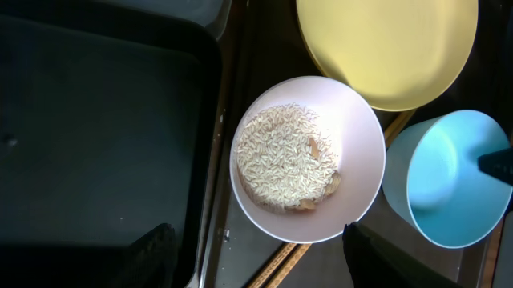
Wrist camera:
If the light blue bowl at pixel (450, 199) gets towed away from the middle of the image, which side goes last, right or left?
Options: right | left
left
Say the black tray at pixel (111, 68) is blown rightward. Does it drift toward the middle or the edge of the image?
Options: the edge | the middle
the middle
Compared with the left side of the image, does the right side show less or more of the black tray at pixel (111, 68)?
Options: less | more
less
